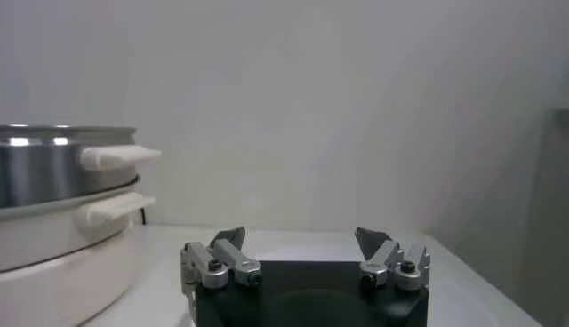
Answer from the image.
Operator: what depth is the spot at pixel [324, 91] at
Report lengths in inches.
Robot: Approximately 24.1 inches.
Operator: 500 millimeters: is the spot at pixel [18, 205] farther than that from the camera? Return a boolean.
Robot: False
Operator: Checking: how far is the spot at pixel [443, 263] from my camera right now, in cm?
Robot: I'd estimate 48.9 centimeters.
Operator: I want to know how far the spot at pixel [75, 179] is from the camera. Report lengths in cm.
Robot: I'd say 29.6 centimeters.
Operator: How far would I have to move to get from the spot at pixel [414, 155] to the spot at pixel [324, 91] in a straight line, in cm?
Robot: ~23.6 centimeters
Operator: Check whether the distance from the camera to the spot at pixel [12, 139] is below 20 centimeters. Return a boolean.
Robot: False
